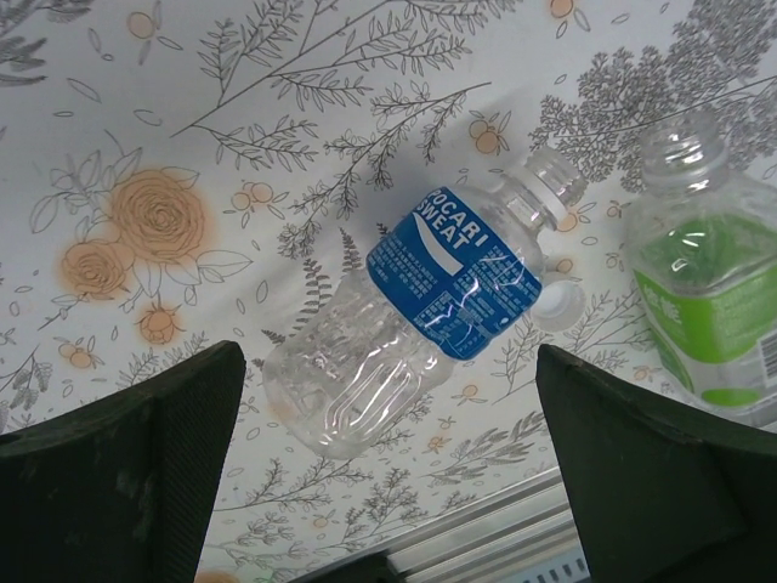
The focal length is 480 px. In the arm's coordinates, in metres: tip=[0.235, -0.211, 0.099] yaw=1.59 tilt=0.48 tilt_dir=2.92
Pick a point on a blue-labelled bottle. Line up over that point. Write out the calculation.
Blue-labelled bottle: pixel (446, 282)
Going straight down, the gripper lands at: (374, 294)
Error right in the image ≈ 0.025 m
Error up in the image ≈ 0.009 m
Image right, in the arm's axes = (cos(yaw), sin(yaw)) = (cos(1.59), sin(1.59)) = (-0.019, 1.000)
Image up, in the arm's axes = (-sin(yaw), cos(yaw)) = (-1.000, -0.019)
Move = error right · image right + error up · image up = 0.025 · (-0.019, 1.000) + 0.009 · (-1.000, -0.019) = (-0.009, 0.025) m
Target = tip + move = (0.235, -0.211) + (-0.009, 0.025) = (0.226, -0.186) m
Length of the move = √((-0.009)² + 0.025²) = 0.027 m
Lined up before moving (within 0.02 m)? 0.027 ≥ 0.02, so no
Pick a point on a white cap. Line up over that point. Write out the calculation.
White cap: pixel (560, 306)
Going straight down, the gripper lands at: (374, 294)
Error right in the image ≈ 0.101 m
Error up in the image ≈ -0.030 m
Image right, in the arm's axes = (cos(yaw), sin(yaw)) = (cos(1.59), sin(1.59)) = (-0.019, 1.000)
Image up, in the arm's axes = (-sin(yaw), cos(yaw)) = (-1.000, -0.019)
Move = error right · image right + error up · image up = 0.101 · (-0.019, 1.000) + (-0.030) · (-1.000, -0.019) = (0.028, 0.102) m
Target = tip + move = (0.235, -0.211) + (0.028, 0.102) = (0.263, -0.109) m
Length of the move = √(0.028² + 0.102²) = 0.106 m
Lined up before moving (within 0.02 m)? 0.106 ≥ 0.02, so no
